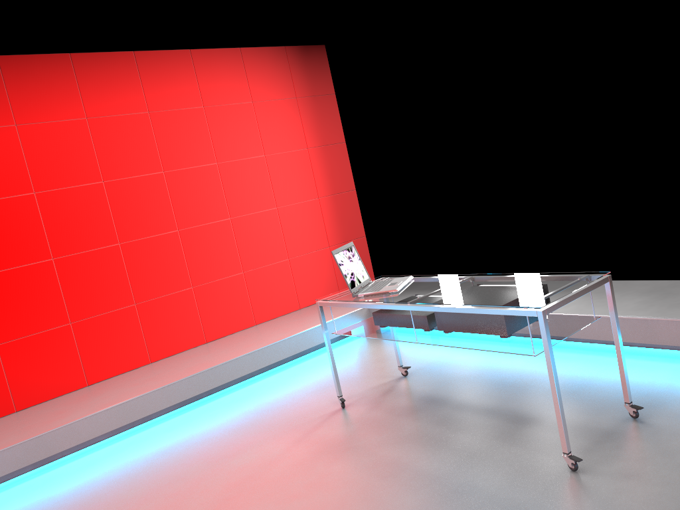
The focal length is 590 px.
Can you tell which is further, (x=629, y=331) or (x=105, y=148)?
(x=105, y=148)

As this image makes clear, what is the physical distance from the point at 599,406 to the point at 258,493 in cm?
170

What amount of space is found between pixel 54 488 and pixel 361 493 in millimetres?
1907

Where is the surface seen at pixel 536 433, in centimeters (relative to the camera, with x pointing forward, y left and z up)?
(276, -92, -83)

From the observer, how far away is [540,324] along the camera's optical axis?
2326mm

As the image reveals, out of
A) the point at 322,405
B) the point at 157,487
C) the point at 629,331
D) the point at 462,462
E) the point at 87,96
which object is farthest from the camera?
the point at 87,96

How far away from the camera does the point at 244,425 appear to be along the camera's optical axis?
12.0 feet

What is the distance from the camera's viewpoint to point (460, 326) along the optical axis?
288 cm

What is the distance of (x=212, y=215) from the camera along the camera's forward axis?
5.16m

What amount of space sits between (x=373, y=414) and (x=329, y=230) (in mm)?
2795

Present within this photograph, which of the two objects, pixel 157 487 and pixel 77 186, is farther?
pixel 77 186

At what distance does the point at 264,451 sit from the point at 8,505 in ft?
4.75

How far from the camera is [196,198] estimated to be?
508cm

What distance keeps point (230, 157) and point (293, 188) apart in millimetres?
708

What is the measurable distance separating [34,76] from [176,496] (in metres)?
3.24

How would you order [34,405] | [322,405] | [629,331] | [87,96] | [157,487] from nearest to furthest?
[157,487]
[629,331]
[322,405]
[34,405]
[87,96]

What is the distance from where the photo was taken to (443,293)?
292cm

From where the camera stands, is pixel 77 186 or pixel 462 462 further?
pixel 77 186

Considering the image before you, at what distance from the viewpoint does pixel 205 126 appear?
16.9 feet

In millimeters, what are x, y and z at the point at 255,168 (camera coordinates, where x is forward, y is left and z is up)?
(5441, 782, 801)

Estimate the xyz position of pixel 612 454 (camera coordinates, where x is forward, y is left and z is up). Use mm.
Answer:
(2438, -1129, -826)

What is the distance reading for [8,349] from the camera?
13.7 feet

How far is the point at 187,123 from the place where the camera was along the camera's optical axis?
5.06m
